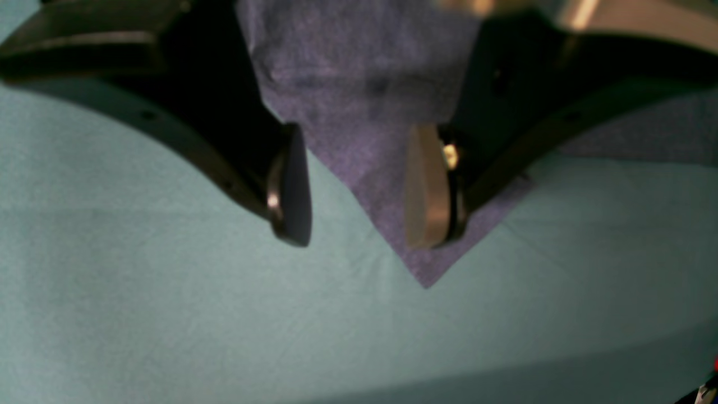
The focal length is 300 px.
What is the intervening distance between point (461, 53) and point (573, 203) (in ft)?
0.637

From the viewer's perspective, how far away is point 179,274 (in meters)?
0.209

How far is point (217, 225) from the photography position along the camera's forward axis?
21.4 cm

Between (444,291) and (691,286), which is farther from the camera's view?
(691,286)

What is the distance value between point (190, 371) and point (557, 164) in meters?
0.367

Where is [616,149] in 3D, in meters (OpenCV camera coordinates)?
(0.271, -0.055, 0.320)

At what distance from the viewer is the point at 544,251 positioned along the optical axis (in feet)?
1.007

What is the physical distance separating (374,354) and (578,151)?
281 millimetres

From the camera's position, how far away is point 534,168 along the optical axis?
29.5 cm

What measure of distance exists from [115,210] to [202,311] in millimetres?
88

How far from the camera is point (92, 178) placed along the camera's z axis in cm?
19.1

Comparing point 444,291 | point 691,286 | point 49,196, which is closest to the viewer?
point 49,196

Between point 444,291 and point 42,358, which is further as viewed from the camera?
point 444,291

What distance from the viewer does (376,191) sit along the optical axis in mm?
245

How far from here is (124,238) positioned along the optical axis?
0.198m

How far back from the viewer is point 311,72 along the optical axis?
22.7 centimetres

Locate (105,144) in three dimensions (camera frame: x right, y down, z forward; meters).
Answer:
(-0.161, -0.036, 0.192)

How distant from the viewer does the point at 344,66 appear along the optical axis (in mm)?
234

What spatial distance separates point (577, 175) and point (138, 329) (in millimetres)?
406

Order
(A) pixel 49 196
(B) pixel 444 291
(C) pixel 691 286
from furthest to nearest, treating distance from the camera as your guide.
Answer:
1. (C) pixel 691 286
2. (B) pixel 444 291
3. (A) pixel 49 196

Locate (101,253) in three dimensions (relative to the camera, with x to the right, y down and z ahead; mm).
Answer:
(-166, 33, 195)

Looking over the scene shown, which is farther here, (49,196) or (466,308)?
(466,308)

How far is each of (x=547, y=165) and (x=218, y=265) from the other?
311mm
